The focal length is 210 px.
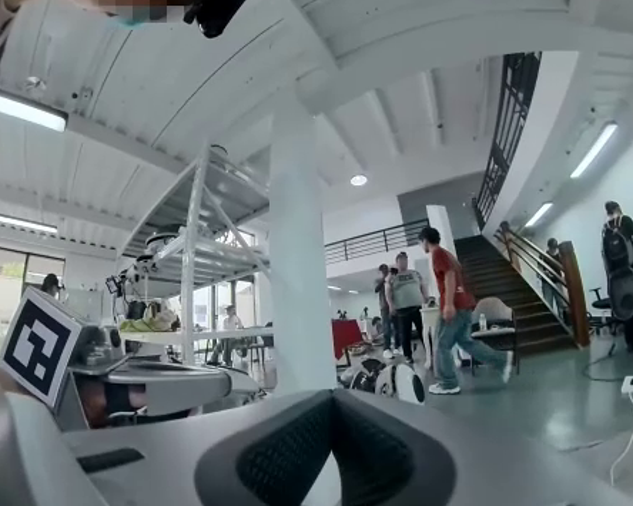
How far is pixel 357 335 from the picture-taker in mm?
2743

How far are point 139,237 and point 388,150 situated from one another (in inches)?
241.14

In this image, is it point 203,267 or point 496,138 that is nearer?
point 203,267

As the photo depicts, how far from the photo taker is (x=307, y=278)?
3.393ft

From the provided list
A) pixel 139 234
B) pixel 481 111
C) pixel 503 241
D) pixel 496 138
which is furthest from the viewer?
pixel 481 111

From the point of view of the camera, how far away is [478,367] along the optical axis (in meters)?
1.65

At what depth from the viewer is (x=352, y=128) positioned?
497.5 centimetres

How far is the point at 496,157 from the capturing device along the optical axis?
308.9 centimetres

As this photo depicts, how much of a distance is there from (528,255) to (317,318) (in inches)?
148.01

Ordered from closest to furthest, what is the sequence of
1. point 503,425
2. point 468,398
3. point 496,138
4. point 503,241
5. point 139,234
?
point 503,425, point 468,398, point 139,234, point 496,138, point 503,241

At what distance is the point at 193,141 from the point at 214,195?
44.32 inches

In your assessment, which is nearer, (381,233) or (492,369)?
(492,369)

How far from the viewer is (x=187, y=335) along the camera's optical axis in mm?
673

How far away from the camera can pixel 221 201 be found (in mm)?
1320

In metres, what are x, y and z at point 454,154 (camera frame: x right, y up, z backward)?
(3.864, 2.946, -5.301)

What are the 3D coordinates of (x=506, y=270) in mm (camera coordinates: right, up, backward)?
(3296, -211, -2932)

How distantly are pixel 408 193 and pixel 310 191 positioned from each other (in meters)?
5.74

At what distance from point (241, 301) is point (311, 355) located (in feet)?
21.41

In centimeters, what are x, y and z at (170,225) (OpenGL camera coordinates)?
(-84.9, 17.3, -114.9)

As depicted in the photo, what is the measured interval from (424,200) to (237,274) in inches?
231.41

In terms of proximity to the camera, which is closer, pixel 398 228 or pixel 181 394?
pixel 181 394

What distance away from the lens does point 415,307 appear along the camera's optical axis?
2.54 m

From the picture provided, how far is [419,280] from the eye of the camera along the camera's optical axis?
9.098 feet
